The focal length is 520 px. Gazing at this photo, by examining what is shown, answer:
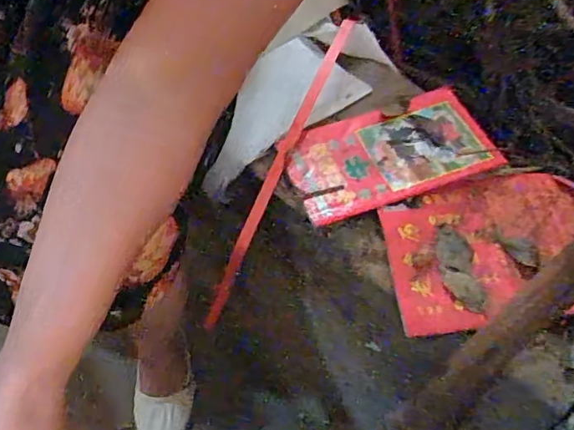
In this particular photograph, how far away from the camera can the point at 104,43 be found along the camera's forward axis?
14.80 inches

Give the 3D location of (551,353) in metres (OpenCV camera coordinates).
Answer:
(0.182, 0.096, 0.379)

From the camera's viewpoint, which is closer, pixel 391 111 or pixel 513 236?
pixel 513 236

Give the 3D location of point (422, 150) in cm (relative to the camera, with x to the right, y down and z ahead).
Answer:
(11.3, -5.4, 44.8)

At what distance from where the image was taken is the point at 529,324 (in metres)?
0.37

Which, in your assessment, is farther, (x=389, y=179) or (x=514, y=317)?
(x=389, y=179)

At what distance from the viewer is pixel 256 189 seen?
0.44 metres

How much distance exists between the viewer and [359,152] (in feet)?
1.47

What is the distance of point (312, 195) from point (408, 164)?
8.5cm

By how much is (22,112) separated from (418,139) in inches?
13.32

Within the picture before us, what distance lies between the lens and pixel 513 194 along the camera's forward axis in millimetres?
443

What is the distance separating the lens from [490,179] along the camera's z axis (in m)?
0.45

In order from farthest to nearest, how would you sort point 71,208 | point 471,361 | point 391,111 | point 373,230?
point 391,111, point 373,230, point 471,361, point 71,208

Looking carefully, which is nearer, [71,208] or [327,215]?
[71,208]

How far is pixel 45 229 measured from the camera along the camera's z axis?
320mm

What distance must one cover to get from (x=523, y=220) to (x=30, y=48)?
1.395 ft

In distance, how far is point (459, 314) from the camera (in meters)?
0.39

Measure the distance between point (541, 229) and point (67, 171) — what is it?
354 millimetres

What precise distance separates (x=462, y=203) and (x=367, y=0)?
25.9 centimetres

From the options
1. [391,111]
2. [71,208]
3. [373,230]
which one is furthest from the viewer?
[391,111]

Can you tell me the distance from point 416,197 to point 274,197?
0.11 metres

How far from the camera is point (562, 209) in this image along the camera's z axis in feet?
1.43

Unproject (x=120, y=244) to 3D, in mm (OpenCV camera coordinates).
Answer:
(-104, 18, 318)
